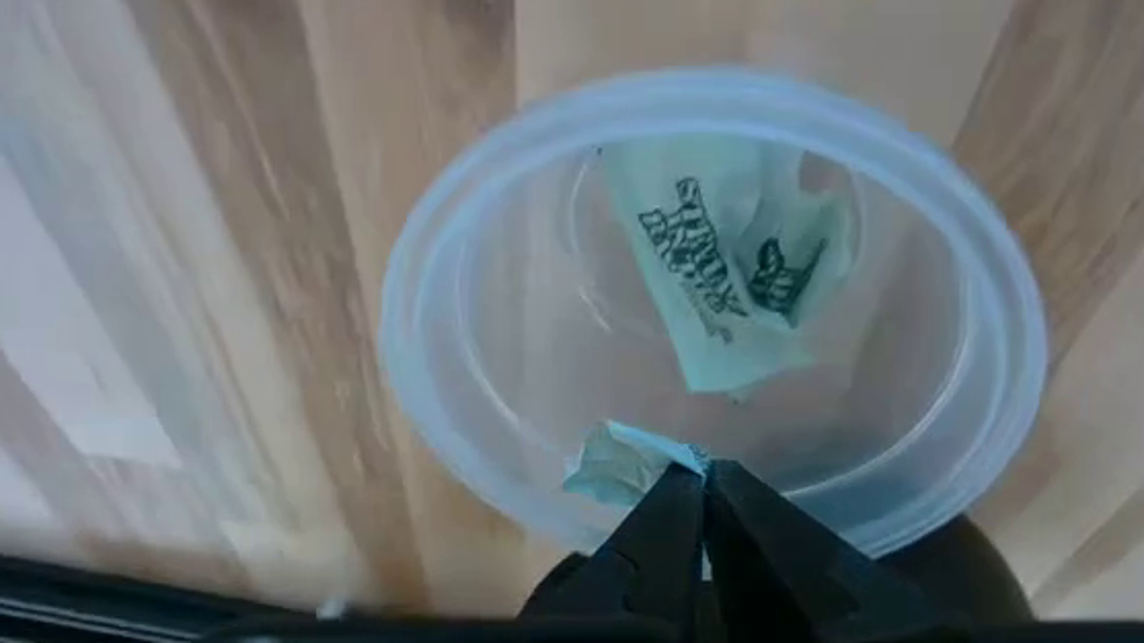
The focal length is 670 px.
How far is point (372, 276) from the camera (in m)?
0.175
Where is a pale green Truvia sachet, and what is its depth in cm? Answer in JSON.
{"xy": [742, 237], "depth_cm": 14.2}
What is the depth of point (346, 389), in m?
0.207
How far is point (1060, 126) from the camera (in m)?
0.126
